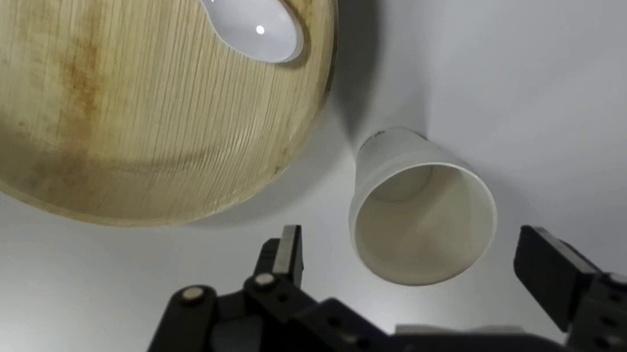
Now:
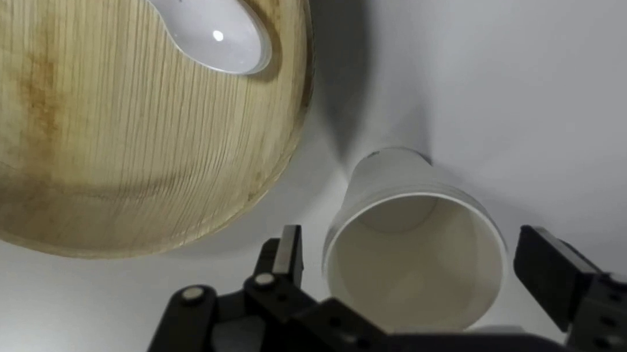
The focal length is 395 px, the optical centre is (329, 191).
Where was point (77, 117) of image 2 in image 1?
[116, 98]
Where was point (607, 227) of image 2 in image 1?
[568, 197]
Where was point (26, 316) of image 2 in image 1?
[46, 287]
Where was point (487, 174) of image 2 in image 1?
[473, 152]
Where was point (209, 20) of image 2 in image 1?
[251, 14]
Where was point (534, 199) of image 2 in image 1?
[511, 172]
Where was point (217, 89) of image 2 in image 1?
[247, 74]
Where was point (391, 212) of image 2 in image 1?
[393, 185]
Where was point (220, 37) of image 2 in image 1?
[261, 31]
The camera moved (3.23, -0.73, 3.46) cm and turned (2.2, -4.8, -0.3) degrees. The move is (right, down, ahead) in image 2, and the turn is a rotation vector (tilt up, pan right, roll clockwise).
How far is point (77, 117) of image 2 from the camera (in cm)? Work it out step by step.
Match in image 1: (116, 98)
Lens distortion: small
With the camera's turn undone = (116, 98) rotated by (-2.2, 4.8, 0.3) degrees = (159, 116)
Parallax in x = 159 - 77 = 82 px
Pixels from centre = 159 - 329 = -170 px
Depth = (focal length × move right - pixels from centre × move ahead) / parallax = (395 × 3.23 - (-170) × 3.46) / 82 = (1275.85 - (-588.2)) / 82 = 1864.05 / 82 = 22.7 cm
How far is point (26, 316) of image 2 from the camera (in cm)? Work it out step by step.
Match in image 1: (46, 287)
Lens distortion: small
With the camera's turn undone = (46, 287) rotated by (-2.2, 4.8, 0.3) degrees = (90, 296)
Parallax in x = 90 - 26 = 64 px
Pixels from centre = 90 - 329 = -239 px
Depth = (focal length × move right - pixels from centre × move ahead) / parallax = (395 × 3.23 - (-239) × 3.46) / 64 = (1275.85 - (-826.94)) / 64 = 2102.79 / 64 = 32.9 cm
